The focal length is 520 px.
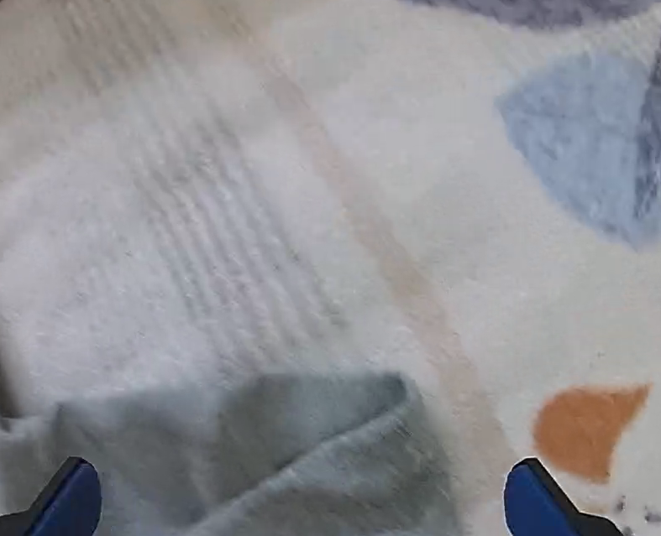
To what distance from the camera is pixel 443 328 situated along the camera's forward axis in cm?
21.5

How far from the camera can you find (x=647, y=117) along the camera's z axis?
0.220m

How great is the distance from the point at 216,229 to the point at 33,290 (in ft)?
0.362

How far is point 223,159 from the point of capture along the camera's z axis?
244 mm

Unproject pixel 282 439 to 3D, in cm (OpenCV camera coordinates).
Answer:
(-2.0, 7.3, 21.3)

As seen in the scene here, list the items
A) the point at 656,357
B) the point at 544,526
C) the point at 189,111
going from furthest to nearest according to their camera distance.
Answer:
the point at 189,111 → the point at 656,357 → the point at 544,526

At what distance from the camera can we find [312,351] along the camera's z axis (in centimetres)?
22.1

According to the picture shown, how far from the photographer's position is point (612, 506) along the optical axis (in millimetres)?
195

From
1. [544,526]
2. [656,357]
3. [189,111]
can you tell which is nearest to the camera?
[544,526]

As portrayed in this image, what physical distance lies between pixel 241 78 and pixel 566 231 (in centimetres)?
17.2

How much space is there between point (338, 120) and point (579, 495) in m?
0.204

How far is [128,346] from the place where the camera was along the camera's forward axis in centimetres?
23.2

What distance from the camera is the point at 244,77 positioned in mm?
251

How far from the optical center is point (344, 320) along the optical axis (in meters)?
0.222

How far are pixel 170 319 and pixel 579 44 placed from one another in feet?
0.819

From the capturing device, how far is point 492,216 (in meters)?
0.221

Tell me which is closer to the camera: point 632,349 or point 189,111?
point 632,349

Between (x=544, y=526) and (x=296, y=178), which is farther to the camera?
(x=296, y=178)

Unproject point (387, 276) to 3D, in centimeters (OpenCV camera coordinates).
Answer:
(2.4, 0.3, 22.2)

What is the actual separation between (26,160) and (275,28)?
0.160 metres

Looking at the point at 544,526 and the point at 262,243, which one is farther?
the point at 262,243

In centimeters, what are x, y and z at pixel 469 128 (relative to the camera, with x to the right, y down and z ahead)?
(6.5, -6.6, 23.1)

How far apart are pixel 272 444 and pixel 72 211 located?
0.524 ft
